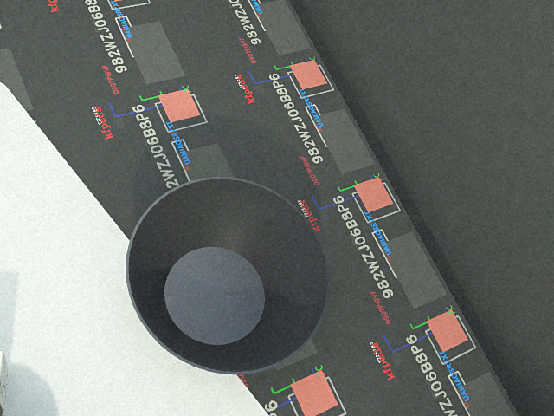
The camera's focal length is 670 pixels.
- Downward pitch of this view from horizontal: 59°
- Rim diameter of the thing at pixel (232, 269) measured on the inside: 7 in
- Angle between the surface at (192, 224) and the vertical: 34°
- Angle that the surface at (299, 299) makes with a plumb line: 31°
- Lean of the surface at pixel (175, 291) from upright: 90°
